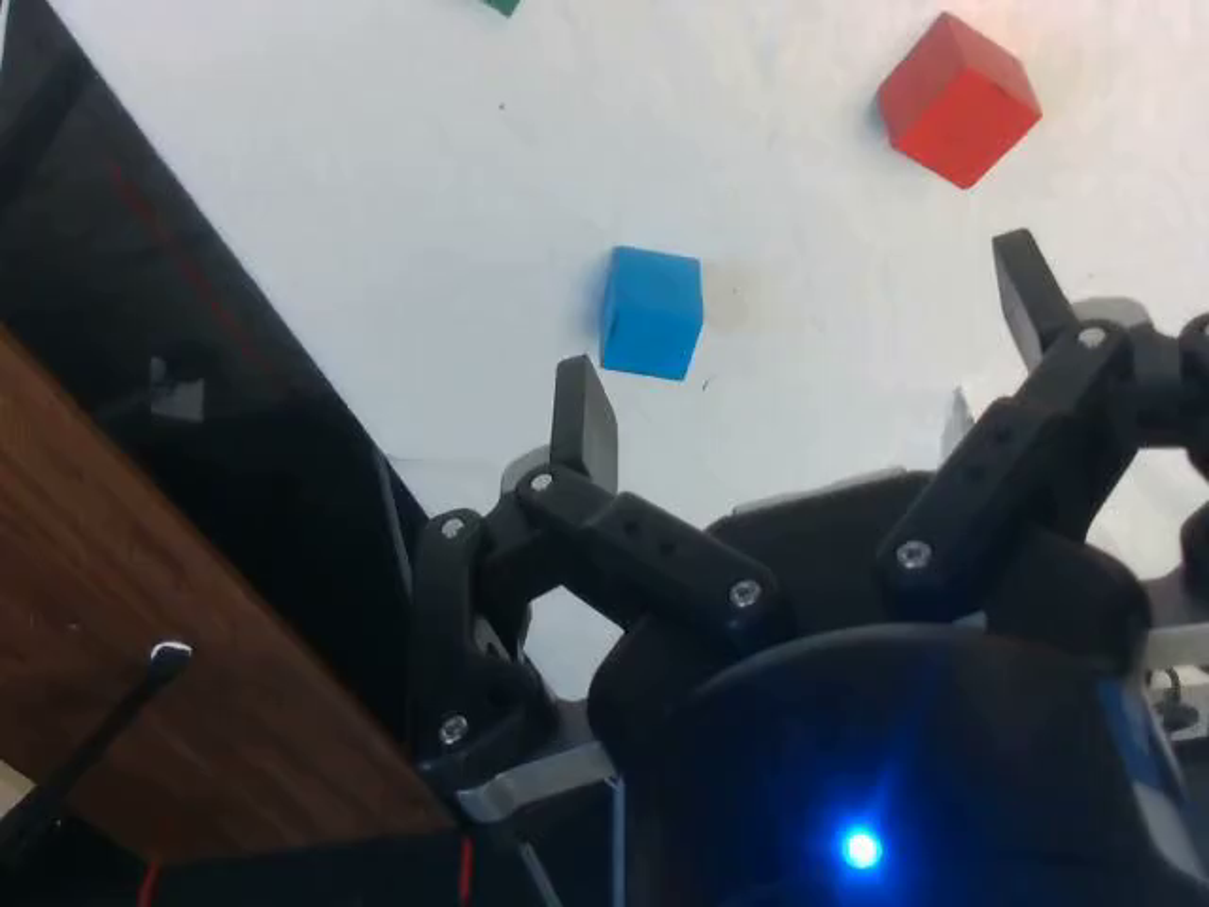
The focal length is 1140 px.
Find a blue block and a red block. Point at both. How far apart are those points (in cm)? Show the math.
Blue block: pixel (652, 312), depth ≈ 61.0 cm
Red block: pixel (958, 102), depth ≈ 51.0 cm
Gap in the image plane ≈ 15.2 cm
Depth gap = 61.0 − 51.0 = 10.0 cm
Total distance = √(gap in the image plane² + depth gap²) = √(15.2² + 10.0²) = 18.2 cm
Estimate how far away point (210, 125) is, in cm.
58.5
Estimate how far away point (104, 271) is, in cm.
140.0
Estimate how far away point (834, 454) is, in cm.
76.7
